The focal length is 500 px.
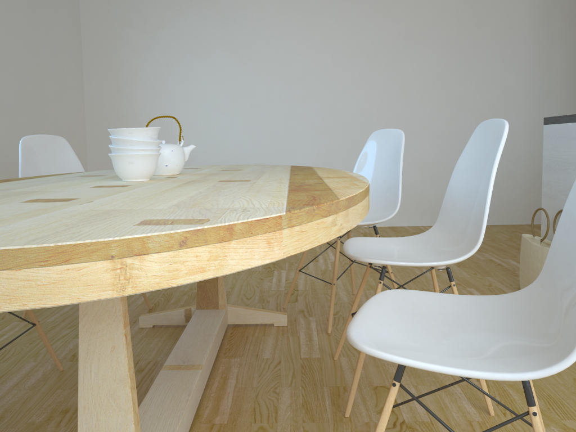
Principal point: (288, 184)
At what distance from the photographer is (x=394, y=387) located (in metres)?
0.90

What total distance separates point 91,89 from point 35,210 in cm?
446

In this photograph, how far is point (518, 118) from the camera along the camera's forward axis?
487cm

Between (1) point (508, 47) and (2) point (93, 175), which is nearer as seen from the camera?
(2) point (93, 175)

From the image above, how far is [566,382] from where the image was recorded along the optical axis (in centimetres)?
170

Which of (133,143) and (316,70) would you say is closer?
(133,143)

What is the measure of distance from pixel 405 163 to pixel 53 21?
3454mm

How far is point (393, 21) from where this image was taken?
4.81m

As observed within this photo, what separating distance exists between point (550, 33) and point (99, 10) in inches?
172

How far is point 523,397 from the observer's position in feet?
5.28

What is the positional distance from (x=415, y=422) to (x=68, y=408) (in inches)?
42.7

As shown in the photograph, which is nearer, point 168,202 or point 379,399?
point 168,202

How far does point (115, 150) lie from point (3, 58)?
271 centimetres

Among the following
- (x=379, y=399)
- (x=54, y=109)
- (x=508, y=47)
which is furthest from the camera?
(x=508, y=47)

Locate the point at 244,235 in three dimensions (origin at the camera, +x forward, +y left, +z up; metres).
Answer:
(0.66, 0.06, -0.07)

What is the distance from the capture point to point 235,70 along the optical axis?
4.86m

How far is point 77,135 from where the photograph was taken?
4734 millimetres

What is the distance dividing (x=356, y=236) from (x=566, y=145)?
225cm

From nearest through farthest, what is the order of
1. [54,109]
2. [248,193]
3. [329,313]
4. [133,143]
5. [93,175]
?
[248,193]
[133,143]
[93,175]
[329,313]
[54,109]

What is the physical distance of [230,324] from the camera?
231 cm

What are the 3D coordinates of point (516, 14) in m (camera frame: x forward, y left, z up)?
(4.79, -2.20, 1.63)

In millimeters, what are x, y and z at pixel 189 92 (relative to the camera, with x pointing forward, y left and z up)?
(4883, 968, 903)

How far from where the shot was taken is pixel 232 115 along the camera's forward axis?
4.90 meters
